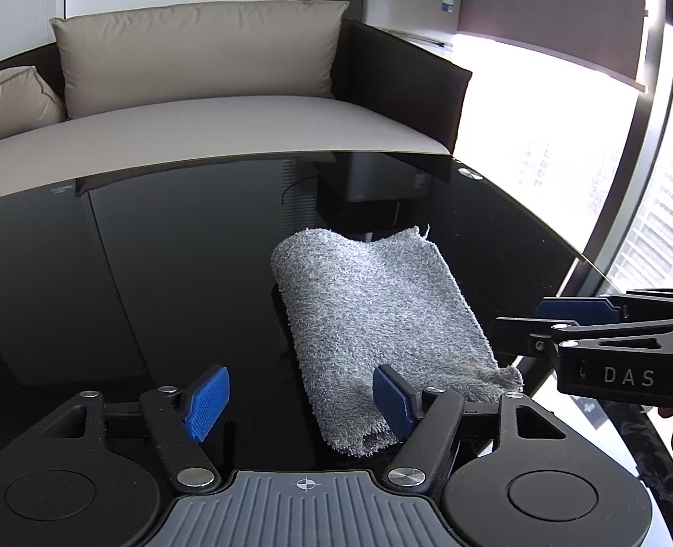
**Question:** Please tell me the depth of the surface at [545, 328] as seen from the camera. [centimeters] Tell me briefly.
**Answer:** Close to 15.6 cm.

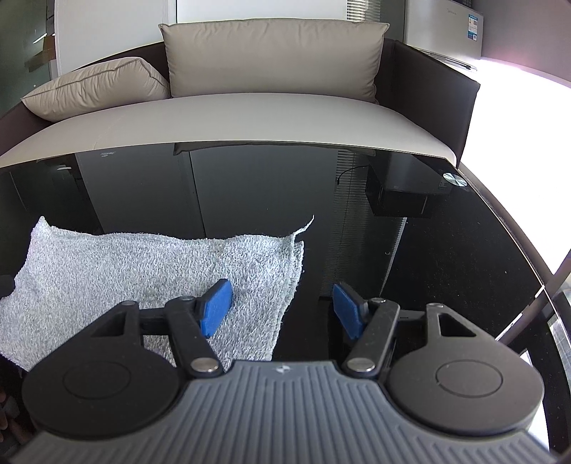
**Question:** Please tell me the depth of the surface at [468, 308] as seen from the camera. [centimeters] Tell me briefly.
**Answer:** Close to 15.3 cm.

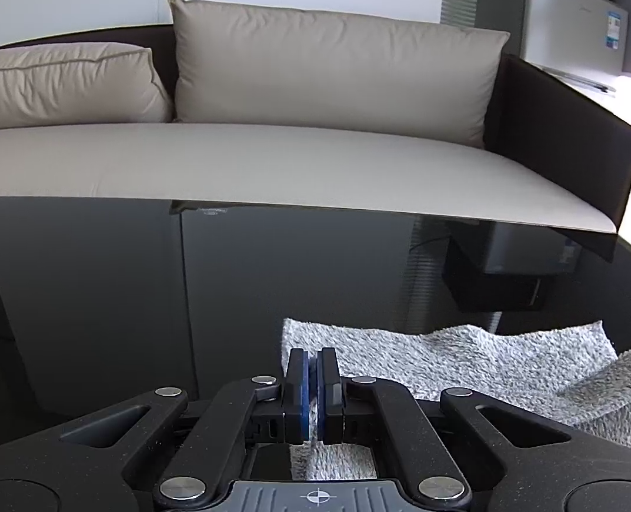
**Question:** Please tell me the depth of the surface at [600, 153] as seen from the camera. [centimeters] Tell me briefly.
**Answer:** Close to 81.7 cm.

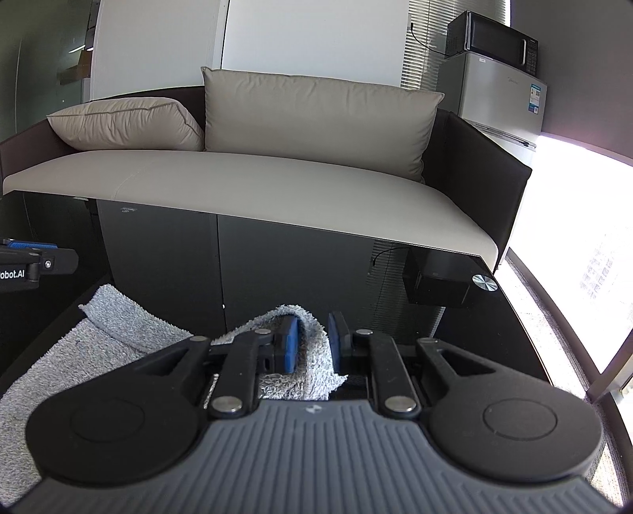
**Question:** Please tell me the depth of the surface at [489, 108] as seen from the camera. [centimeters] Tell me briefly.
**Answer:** Close to 104.7 cm.

